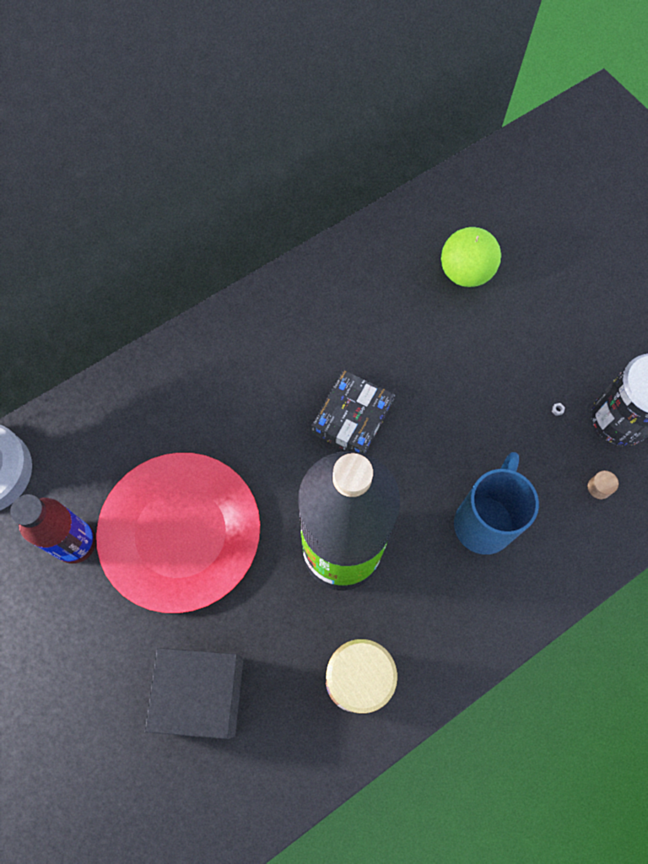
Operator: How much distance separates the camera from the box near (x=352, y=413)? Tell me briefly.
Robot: 88.8 cm from the camera.
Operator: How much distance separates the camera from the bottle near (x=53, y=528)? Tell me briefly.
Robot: 74.6 cm from the camera.
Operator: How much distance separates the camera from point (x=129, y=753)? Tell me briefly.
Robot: 78.4 cm from the camera.
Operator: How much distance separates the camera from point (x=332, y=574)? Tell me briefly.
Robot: 75.1 cm from the camera.
